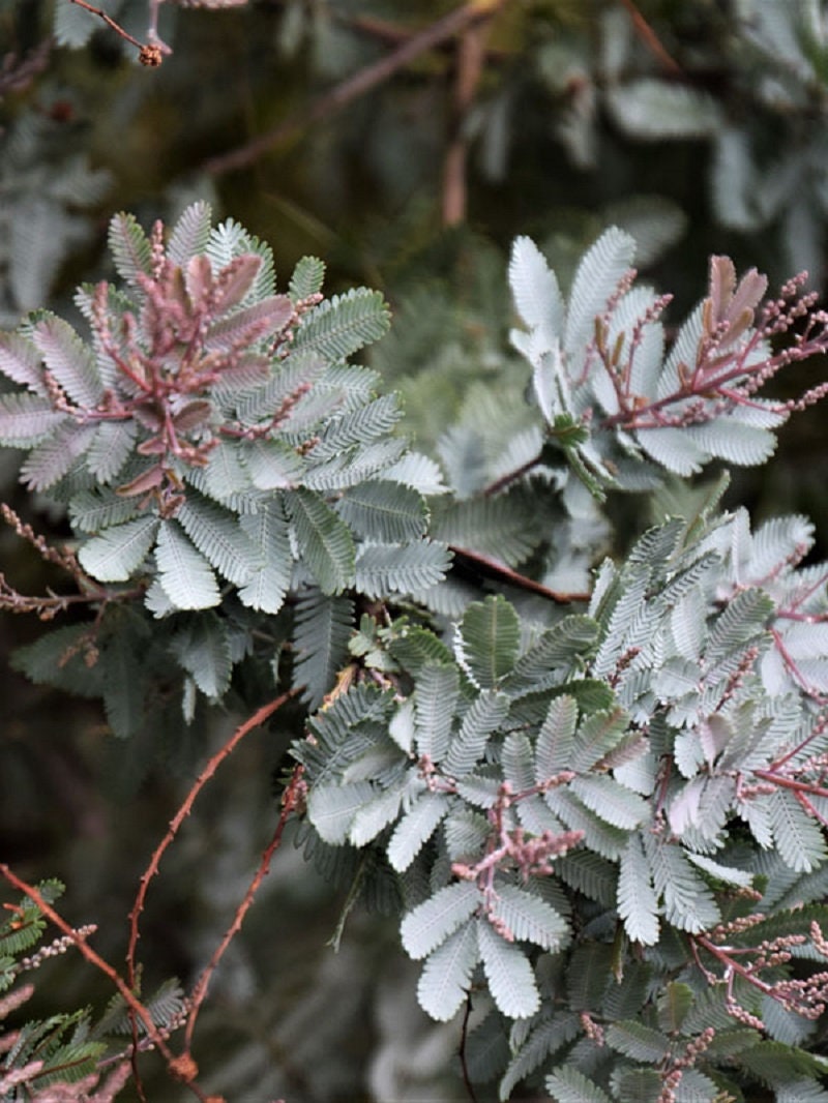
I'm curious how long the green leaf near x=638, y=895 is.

22 millimetres.

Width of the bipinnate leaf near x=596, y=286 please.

9 millimetres.

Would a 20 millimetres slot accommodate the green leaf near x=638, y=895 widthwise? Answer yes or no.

Yes.

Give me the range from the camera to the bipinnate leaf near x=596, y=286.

398 millimetres.

